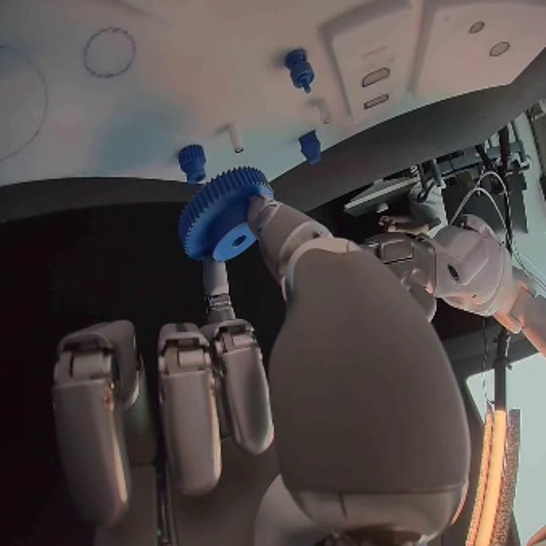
Q: distance between point <134, 137> and point <368, 121>?
A: 12 cm
B: 23 cm
C: 44 cm
B
In this image, which is closer: point <368, 121> or point <245, 82>?
A: point <245, 82>
B: point <368, 121>
A
What's the z-distance of point <168, 123> from the camera?
A: 13 cm
B: 7 cm
C: 21 cm
D: 37 cm
A
Between point <115, 118> and point <134, 137>, which is further from where the shot was taken?
A: point <134, 137>
B: point <115, 118>
A
If I'm looking through this camera, how far away is point <261, 113>?
A: 16 cm
B: 31 cm
A
i need the depth for point <179, 126>
A: 13 cm
B: 22 cm
A
Estimate the real-world distance between point <115, 118> and point <168, 123>. (Unit: cm)
4 cm.
